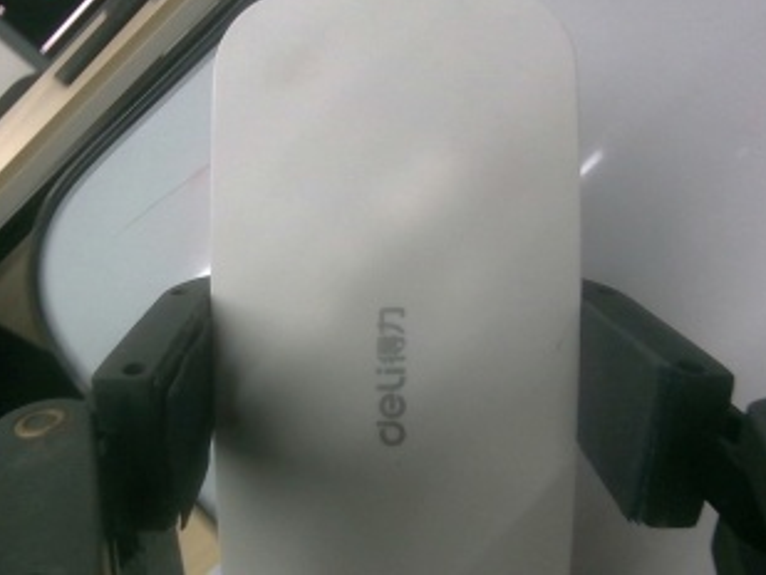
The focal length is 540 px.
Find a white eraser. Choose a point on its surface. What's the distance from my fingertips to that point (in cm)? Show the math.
Where the fingertips would meet: pixel (380, 313), depth ≈ 11.4 cm
White eraser: pixel (392, 288), depth ≈ 9.1 cm
Ahead = object depth − fingertip depth = 9.1 − 11.4 = -2.3 cm
Right of the fingertips ≈ 0.0 cm
Down from the fingertips ≈ -0.6 cm
Straight-line distance = √(ahead² + right² + down²) = √((-2.3)² + 0.0² + (-0.6)²) = 2.4 cm
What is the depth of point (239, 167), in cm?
9.2
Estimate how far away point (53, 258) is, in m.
0.120
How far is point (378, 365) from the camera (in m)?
0.090
